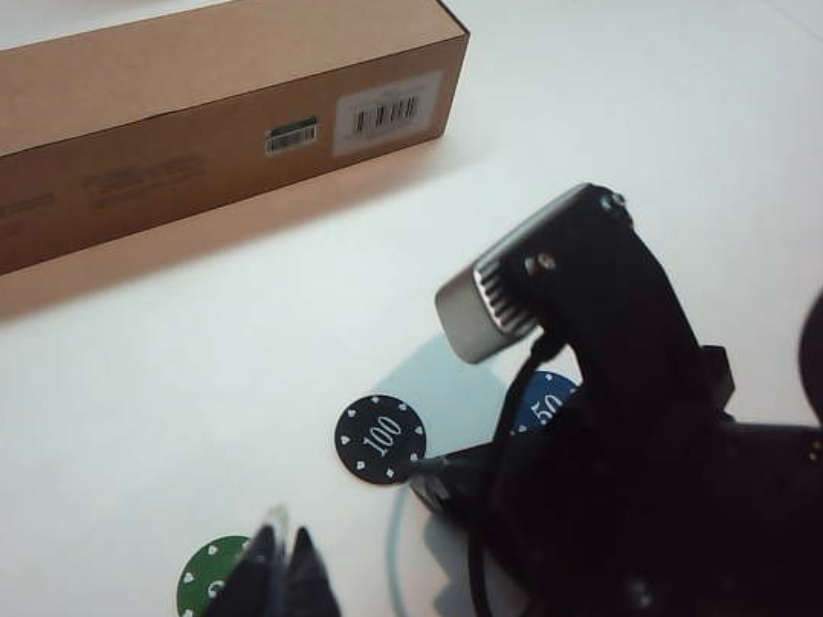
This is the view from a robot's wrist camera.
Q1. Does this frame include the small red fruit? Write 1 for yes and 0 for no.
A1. 0

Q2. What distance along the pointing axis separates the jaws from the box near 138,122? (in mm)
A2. 220mm.

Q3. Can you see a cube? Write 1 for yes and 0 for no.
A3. 0

